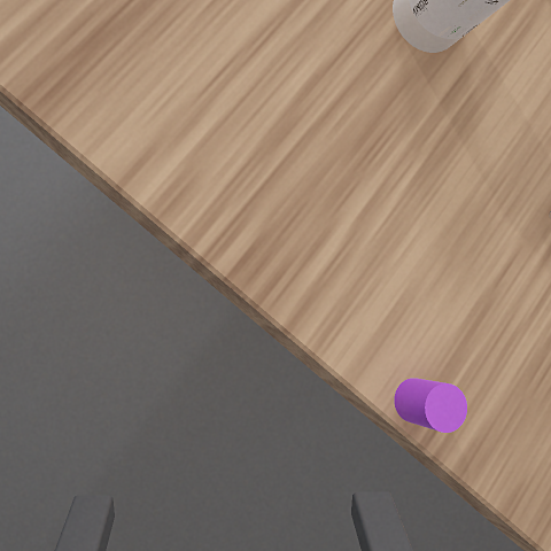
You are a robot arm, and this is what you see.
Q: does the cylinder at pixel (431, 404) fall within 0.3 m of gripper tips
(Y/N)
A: Y.
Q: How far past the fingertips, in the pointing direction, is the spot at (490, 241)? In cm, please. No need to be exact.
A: The forward offset of the spot at (490, 241) from the gripper's fingertips along the approach axis is 17 cm.
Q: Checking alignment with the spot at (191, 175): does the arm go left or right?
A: With the gripper as reference, the spot at (191, 175) sits to the left.
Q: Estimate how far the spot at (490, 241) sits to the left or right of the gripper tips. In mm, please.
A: Taken left-right from the claw, the spot at (490, 241) is located 141 mm right.
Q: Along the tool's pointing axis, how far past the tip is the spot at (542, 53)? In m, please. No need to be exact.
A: In the pointing direction, the distance still to close between the jaws and the spot at (542, 53) is 0.22 m.
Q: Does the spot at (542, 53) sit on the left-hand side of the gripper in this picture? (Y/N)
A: N.
